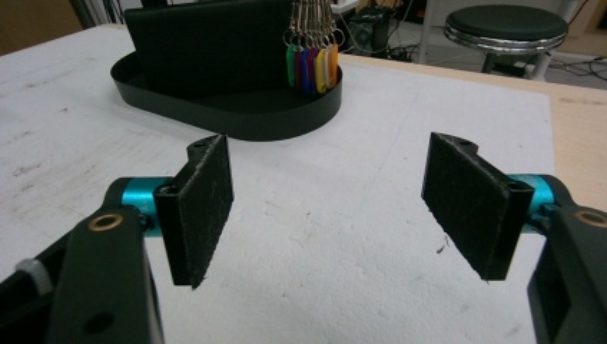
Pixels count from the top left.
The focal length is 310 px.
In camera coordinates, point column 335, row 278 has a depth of 18.1 cm.
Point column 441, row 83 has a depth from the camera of 36.1 cm.
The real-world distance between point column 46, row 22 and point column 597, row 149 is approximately 214.0 cm.
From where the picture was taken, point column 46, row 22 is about 155.5 cm away.
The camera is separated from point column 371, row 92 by 35.3 cm.
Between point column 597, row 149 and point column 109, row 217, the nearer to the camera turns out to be point column 109, row 217.
